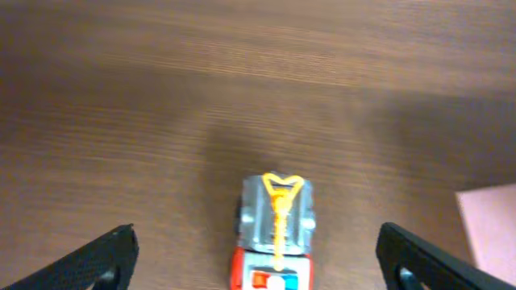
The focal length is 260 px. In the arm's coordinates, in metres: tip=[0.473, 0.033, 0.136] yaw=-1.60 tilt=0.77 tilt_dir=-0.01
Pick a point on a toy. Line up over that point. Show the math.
Toy: at (275, 217)
Where the gripper would land: (258, 235)
Error right in the image ≈ 0.010 m
Error up in the image ≈ 0.011 m
Image right, in the arm's axes = (cos(yaw), sin(yaw)) = (cos(-1.60), sin(-1.60)) = (-0.029, -1.000)
Image up, in the arm's axes = (-sin(yaw), cos(yaw)) = (1.000, -0.029)
Move = error right · image right + error up · image up = 0.010 · (-0.029, -1.000) + 0.011 · (1.000, -0.029) = (0.011, -0.010) m
New position = tip + move = (0.473, 0.033) + (0.011, -0.010) = (0.484, 0.023) m
Length of the move = √(0.011² + (-0.010)²) = 0.015 m
Lined up before the move (within 0.02 m)? 0.015 < 0.02, so yes
